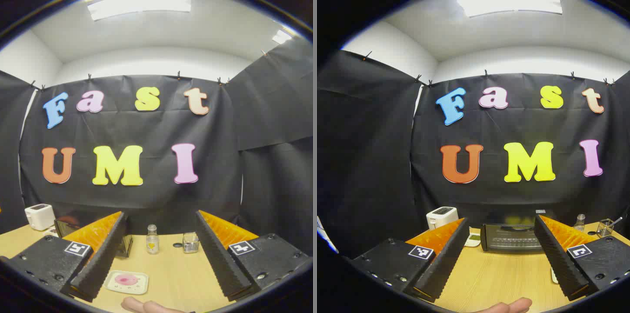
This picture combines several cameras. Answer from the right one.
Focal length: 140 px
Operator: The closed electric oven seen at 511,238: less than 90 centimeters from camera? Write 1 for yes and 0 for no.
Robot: 1
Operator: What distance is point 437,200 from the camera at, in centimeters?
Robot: roughly 91.6 centimeters
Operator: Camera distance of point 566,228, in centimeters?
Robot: roughly 8.6 centimeters
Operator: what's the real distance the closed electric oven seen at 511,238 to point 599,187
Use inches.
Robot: roughly 27.1 inches
